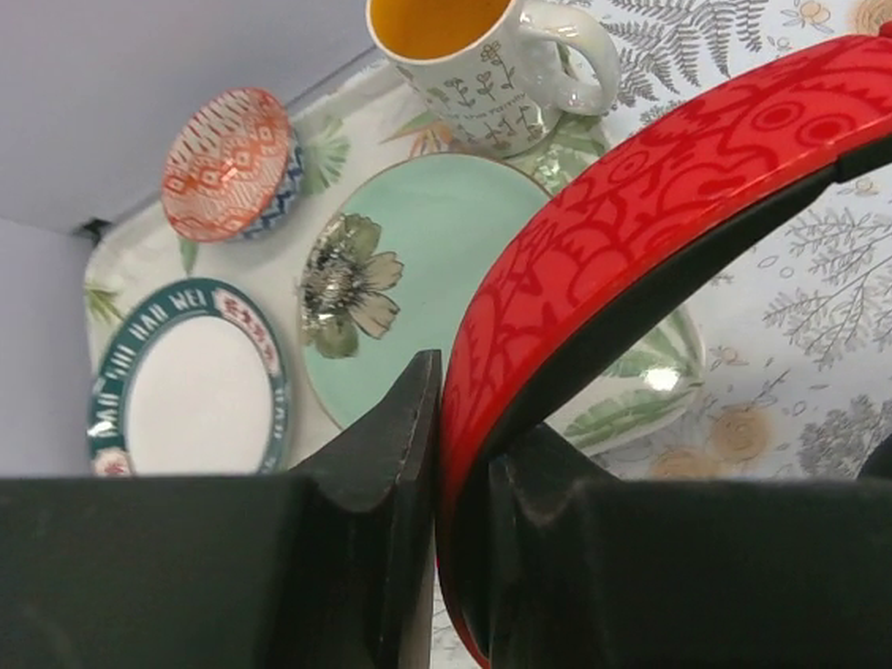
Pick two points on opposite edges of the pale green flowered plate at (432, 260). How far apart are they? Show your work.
True size ≈ 18.7 cm
Opposite edges: (320, 402), (469, 156)
Apparent size = √((469 - 320)² + (402 - 156)²) = 288 px
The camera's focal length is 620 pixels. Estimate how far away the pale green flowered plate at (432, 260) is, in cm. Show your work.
Depth = focal length × true size / apparent size = 620 × 18.7 / 288 = 40.3 cm
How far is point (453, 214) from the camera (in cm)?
40.7
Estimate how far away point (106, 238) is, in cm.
53.7
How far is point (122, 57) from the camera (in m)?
0.44
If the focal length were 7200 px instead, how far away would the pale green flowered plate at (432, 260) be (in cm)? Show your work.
Depth = focal length × true size / apparent size = 7200 × 18.7 / 288 = 467.5 cm
